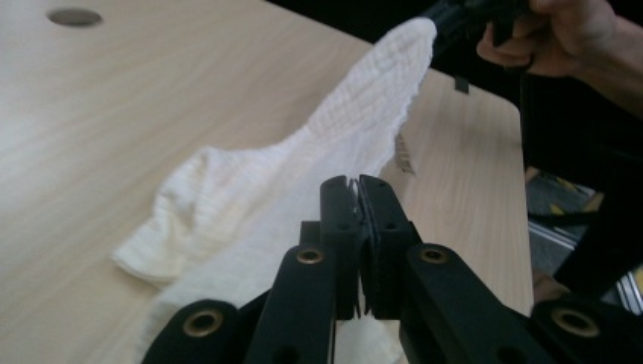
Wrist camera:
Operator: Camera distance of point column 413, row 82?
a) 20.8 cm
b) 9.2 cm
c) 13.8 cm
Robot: a) 20.8 cm
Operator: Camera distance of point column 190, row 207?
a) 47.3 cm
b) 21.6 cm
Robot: b) 21.6 cm
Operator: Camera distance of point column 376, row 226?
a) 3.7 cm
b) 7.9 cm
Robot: b) 7.9 cm
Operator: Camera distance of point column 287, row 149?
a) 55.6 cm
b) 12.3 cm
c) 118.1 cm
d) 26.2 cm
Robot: d) 26.2 cm
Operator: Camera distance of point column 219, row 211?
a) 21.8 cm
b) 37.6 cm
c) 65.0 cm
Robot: a) 21.8 cm
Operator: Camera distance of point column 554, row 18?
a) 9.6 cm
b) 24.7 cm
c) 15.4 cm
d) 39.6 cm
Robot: b) 24.7 cm
